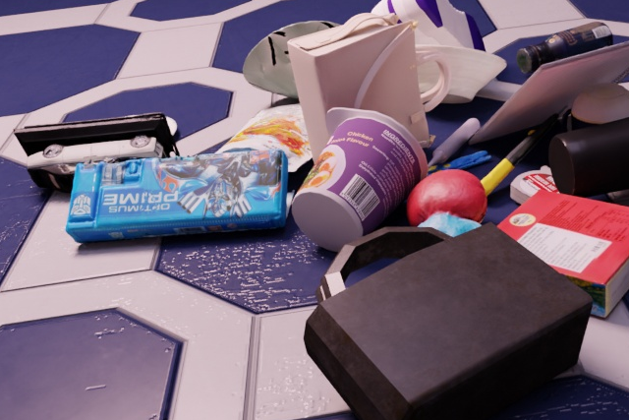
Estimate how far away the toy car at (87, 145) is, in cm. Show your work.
Opposite edges: (25, 163), (177, 147)
Actual size ~ 19.6 cm
Size in pixels = sqrt((177 - 25)**2 + (163 - 147)**2) = 153 px
Focal length ~ 900 px
Distance from the camera = focal length * actual size / size in pixels = 900 * 19.6 / 153 = 115.3 cm
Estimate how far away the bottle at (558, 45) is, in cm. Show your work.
Opposite edges: (517, 63), (610, 29)
Actual size ~ 15.3 cm
Size in pixels = sqrt((610 - 517)**2 + (63 - 29)**2) = 99 px
Distance from the camera = focal length * actual size / size in pixels = 900 * 15.3 / 99 = 139.1 cm
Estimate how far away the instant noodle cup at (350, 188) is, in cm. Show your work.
Opposite edges: (388, 116), (333, 252)
Actual size ~ 15.9 cm
Size in pixels = sqrt((388 - 333)**2 + (252 - 116)**2) = 147 px
Distance from the camera = focal length * actual size / size in pixels = 900 * 15.9 / 147 = 97.3 cm
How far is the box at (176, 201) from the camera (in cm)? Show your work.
Opposite edges: (68, 202), (287, 186)
Actual size ~ 25.4 cm
Size in pixels = sqrt((287 - 68)**2 + (202 - 186)**2) = 220 px
Distance from the camera = focal length * actual size / size in pixels = 900 * 25.4 / 220 = 103.9 cm
